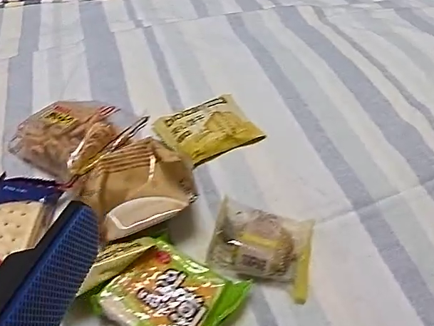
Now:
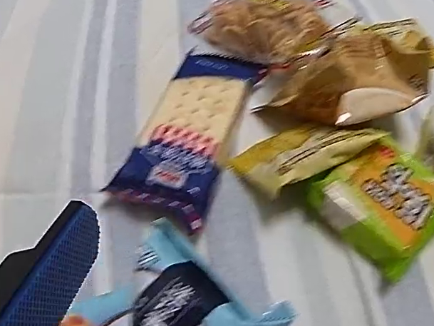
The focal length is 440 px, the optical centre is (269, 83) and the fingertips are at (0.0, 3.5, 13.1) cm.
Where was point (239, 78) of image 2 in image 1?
[35, 201]
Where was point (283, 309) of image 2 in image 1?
out of view
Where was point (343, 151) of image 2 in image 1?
[110, 267]
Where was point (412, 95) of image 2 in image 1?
[183, 199]
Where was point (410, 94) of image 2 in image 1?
[181, 198]
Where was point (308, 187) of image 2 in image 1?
[91, 299]
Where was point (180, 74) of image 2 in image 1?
out of view
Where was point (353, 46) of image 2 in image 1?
[119, 161]
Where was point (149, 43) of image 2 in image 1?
out of view
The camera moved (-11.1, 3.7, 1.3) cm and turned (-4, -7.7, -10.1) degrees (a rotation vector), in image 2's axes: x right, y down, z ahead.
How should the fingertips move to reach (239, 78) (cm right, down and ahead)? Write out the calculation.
In image 1: (35, 201)
Lens distortion: too large to triangulate
Depth by eye ≈ 26.8 cm
Right of the camera = (x - centre x) · depth / focal length = (239 - 269) · 26.8 / 440 = -1.8 cm
Down from the camera = (y - centre y) · depth / focal length = (78 - 83) · 26.8 / 440 = -0.3 cm
From the fingertips = (right, down, depth) - fingertips = (-1.8, -0.3, 26.8) - (0.0, 3.5, 13.1) = (-1.8, -3.8, 13.7) cm
Is that point where the fingertips would close? no
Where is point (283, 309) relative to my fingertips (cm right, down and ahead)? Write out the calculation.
In image 1: out of view, so can't triangulate
Depth by eye ≈ 15.9 cm
Right of the camera ≈ 0.6 cm
Down from the camera ≈ 9.0 cm
From the fingertips = (right, down, depth) - fingertips = (0.6, 9.0, 15.9) - (0.0, 3.5, 13.1) = (0.6, 5.5, 2.8) cm
Is that point where the fingertips would close? no
